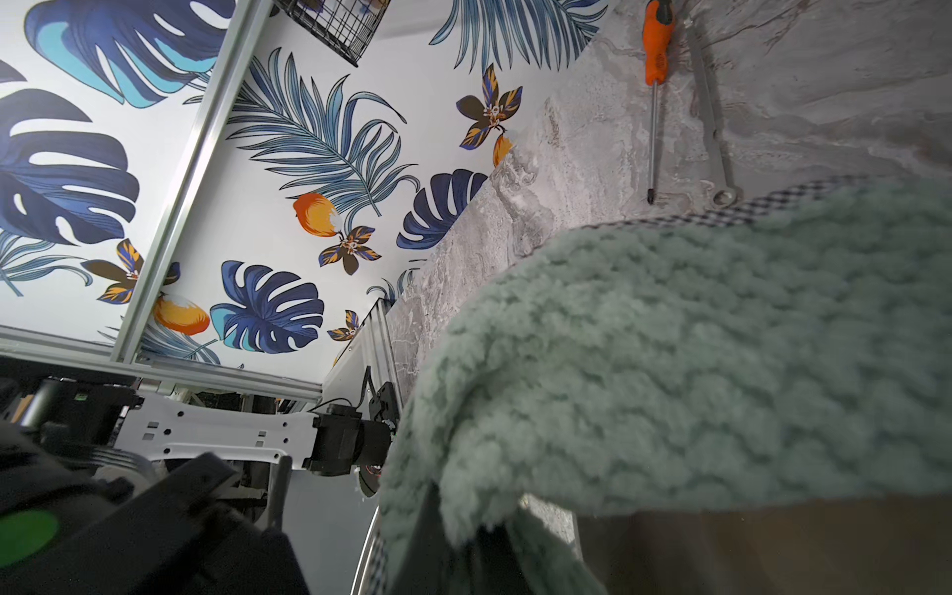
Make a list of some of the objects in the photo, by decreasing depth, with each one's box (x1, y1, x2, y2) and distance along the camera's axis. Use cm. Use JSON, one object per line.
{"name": "orange screwdriver", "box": [643, 0, 675, 205], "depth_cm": 39.1}
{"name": "metal wrench", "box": [685, 18, 737, 209], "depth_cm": 32.0}

